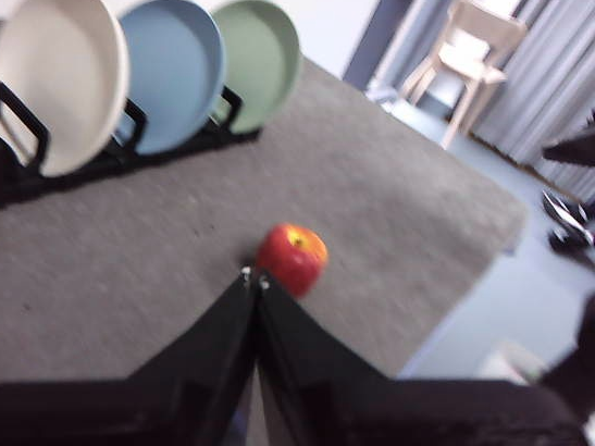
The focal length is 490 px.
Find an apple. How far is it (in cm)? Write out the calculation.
Position in the image: (292, 258)
Edges: (266, 234), (319, 276)
Apparent size = sqrt((319 - 266)**2 + (276 - 234)**2) = 68 px
Actual size ~ 6.8 cm
Depth = focal length * actual size / apparent size = 490 * 6.8 / 68 = 49.0 cm
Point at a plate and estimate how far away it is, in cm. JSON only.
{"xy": [59, 74], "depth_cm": 54.4}
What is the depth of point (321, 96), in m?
0.99
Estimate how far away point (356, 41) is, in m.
1.75
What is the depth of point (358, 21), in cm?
166.2
